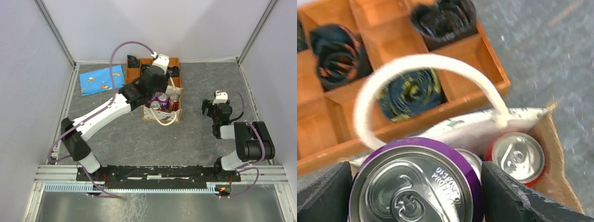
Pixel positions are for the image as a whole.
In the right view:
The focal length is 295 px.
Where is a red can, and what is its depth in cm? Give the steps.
Position in the image: (518, 157)
Endpoints: (497, 140), (542, 170)
Size in pixels = √((542 - 497)² + (170 - 140)²) = 54 px
Actual size ≈ 5.5 cm
Distance from the camera = focal length × actual size / size in pixels = 295 × 5.5 / 54 = 30.0 cm
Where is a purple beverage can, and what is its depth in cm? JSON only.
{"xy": [415, 205], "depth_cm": 12.6}
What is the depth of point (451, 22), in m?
0.452
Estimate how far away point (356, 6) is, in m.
0.493
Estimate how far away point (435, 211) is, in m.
0.125
